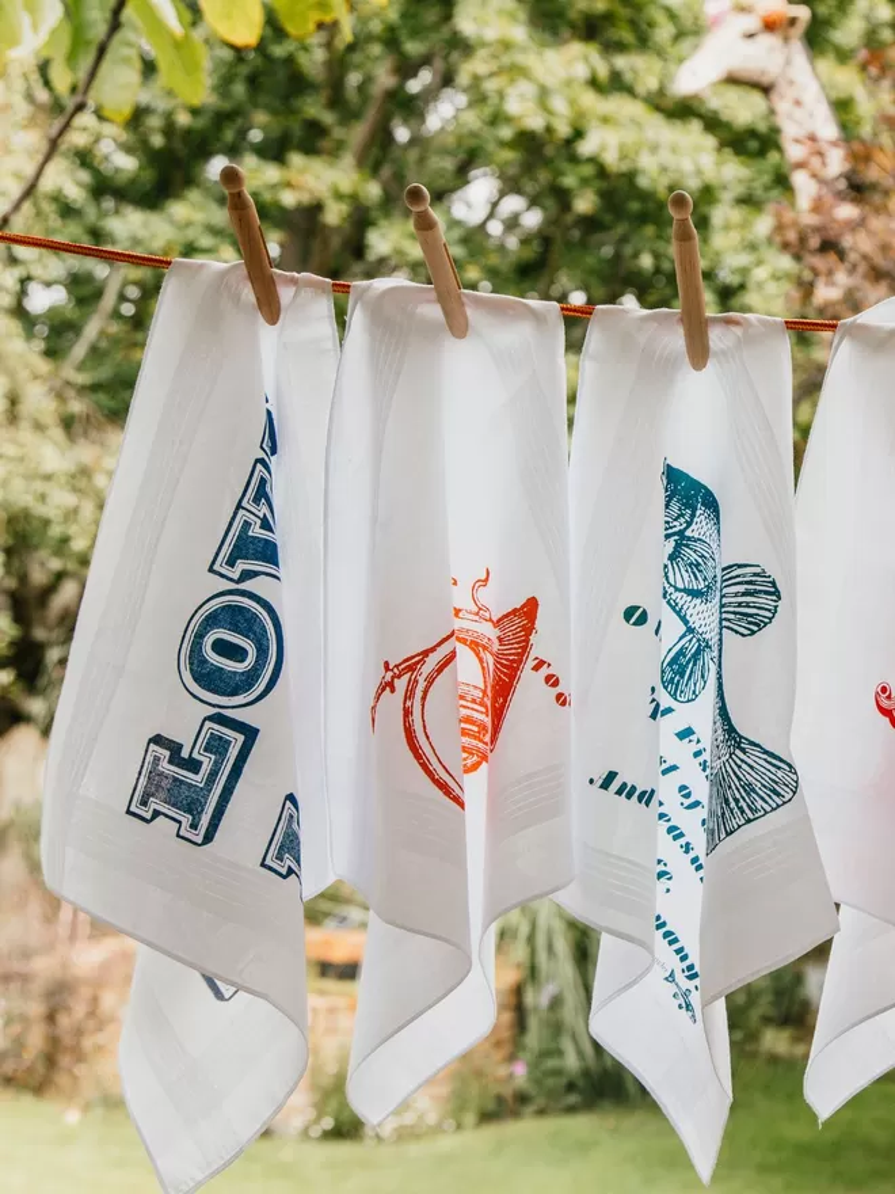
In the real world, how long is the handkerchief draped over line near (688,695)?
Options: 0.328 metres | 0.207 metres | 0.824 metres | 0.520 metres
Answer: 0.520 metres
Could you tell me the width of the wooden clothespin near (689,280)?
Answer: 0.013 metres
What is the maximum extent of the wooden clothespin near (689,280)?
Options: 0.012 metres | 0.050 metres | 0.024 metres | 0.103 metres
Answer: 0.103 metres
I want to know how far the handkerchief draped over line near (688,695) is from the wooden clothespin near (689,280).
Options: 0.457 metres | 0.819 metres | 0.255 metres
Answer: 0.255 metres
